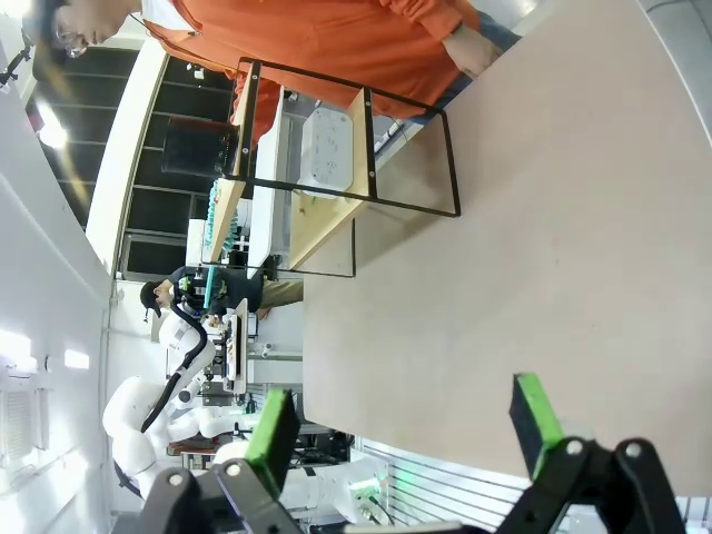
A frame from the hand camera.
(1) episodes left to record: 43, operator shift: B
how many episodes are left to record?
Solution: There are 43 episodes left to record.
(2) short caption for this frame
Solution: Gripper over table in robotics lab
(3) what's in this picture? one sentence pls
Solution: A sideways view past a gripper with green-lined fingers, showing a bare table, a black-framed wooden rack and a person in an orange top, with white robot arms in the background.
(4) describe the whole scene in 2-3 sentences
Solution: The view is rotated sideways and looks across a mostly empty, plain tabletop, with black and green gripper fingers at the bottom edge. A rack with a black metal frame and light wood boards holds a white item, and someone in an orange top is right behind it. Further back there are white robot arms, another person in a black cap, and dark windows.
(5) By how much does the camera's distance to point 51,234 exceed its distance to point 496,496 in metres? Tell me briefly.
Solution: My estimate is 2.06 metres.
